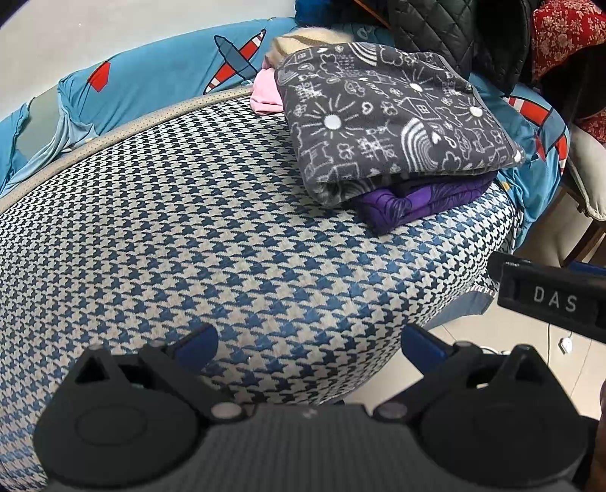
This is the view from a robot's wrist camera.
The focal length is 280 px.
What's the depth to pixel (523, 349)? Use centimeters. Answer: 7.6
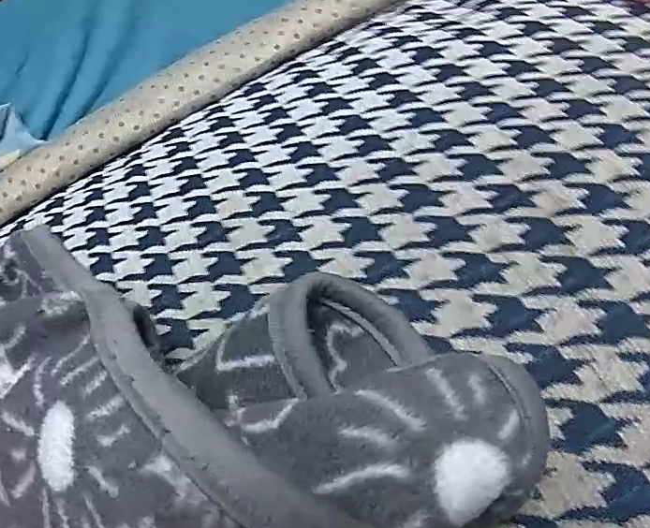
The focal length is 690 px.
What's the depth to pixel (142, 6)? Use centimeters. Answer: 38.8
